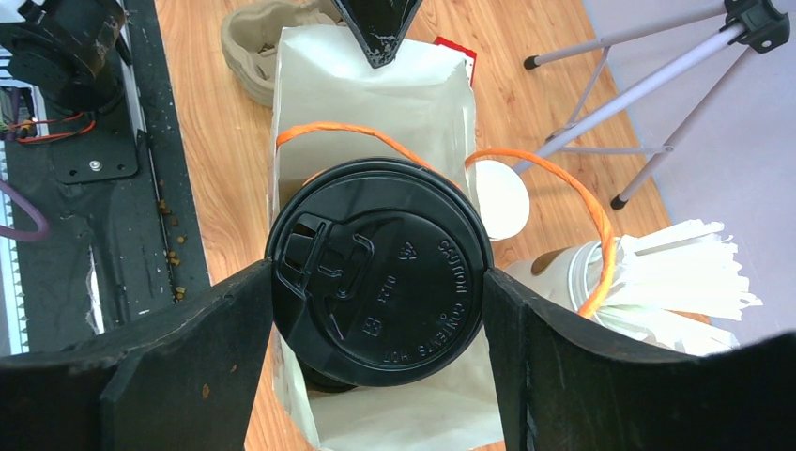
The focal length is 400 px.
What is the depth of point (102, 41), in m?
0.326
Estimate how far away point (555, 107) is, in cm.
64.9
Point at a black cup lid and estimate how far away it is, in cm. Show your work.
Position in the image: (378, 272)
Opposite edges: (366, 158), (395, 384)
Apparent size = √((395 - 366)² + (384 - 158)²) = 228 px
True size ≈ 8.1 cm
Distance from the camera = focal length · true size / apparent size = 400 · 8.1 / 228 = 14.2 cm
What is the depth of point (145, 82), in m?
0.452
